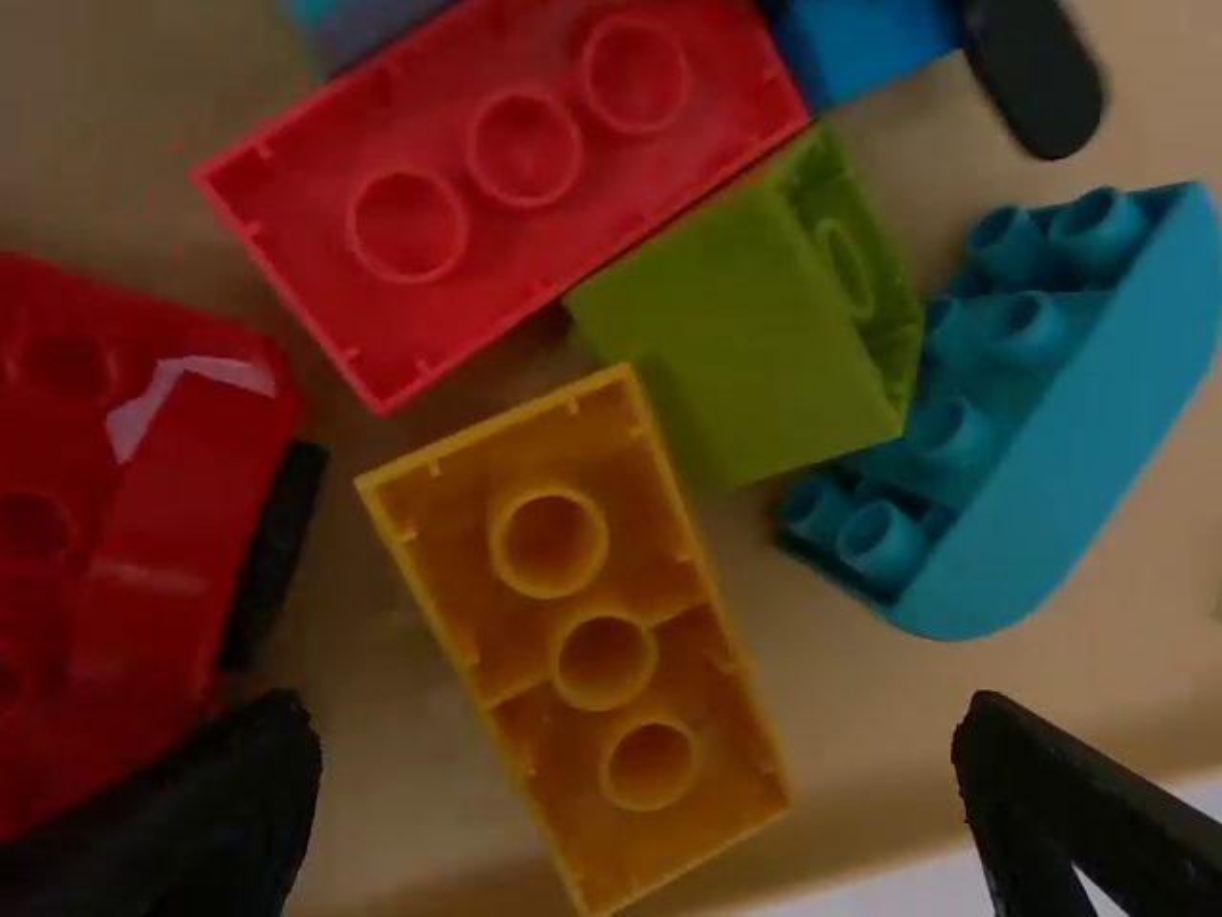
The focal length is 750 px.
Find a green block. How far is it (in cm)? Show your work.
Location: (755, 325)
Opposite edges: (693, 214), (853, 450)
Apparent span = sqrt((853 - 693)^2 + (450 - 214)^2) = 285 px
Actual span: about 3.2 cm
Depth = focal length * actual span / apparent span = 750 * 3.2 / 285 = 8.4 cm
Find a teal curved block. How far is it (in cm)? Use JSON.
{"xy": [1012, 402], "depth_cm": 9.0}
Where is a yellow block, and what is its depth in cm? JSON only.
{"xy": [602, 660], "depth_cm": 9.2}
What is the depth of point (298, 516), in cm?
8.2
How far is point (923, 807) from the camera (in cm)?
13.1
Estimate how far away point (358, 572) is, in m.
0.102
